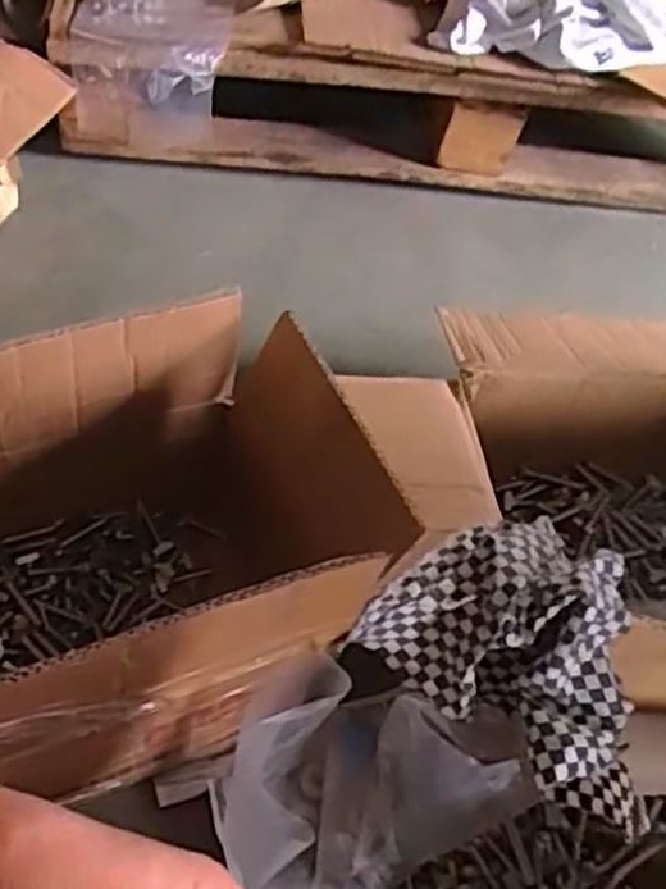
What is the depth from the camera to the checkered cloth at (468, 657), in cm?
62.0
